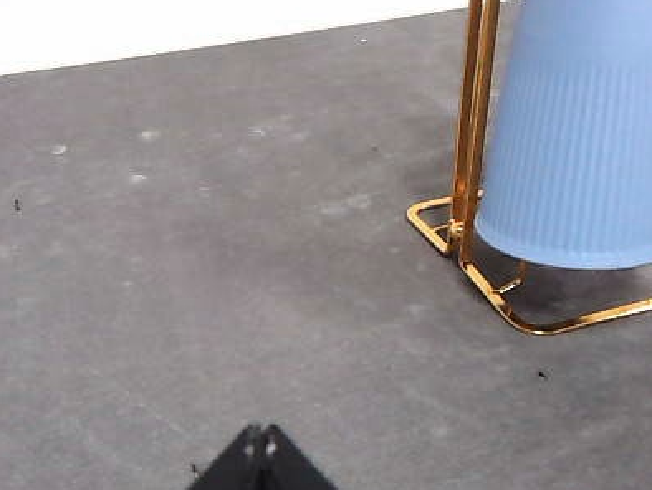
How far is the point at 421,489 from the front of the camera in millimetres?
264

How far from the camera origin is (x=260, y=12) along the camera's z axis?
0.71 metres

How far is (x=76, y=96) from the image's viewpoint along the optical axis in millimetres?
605

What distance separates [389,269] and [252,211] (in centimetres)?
9.8

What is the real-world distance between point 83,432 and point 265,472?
203 mm

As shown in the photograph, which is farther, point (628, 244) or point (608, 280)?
point (608, 280)

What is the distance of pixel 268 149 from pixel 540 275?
21.0 cm

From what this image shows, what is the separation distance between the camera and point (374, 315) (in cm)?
35.1

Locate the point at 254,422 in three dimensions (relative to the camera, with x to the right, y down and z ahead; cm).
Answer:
(-2.8, 7.0, 29.1)

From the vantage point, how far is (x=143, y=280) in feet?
1.24

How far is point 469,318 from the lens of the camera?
1.139 feet

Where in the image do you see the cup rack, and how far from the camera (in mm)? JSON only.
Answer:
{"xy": [480, 100], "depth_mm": 354}

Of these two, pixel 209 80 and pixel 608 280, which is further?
pixel 209 80

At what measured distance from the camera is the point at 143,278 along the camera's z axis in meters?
0.38

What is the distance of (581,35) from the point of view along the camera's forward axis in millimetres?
278

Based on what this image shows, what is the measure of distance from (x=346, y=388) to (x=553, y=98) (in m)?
0.14

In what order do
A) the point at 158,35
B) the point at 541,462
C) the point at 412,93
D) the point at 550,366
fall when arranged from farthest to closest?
the point at 158,35 > the point at 412,93 > the point at 550,366 > the point at 541,462

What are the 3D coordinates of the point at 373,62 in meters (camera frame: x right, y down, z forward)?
(0.039, -0.153, 0.651)
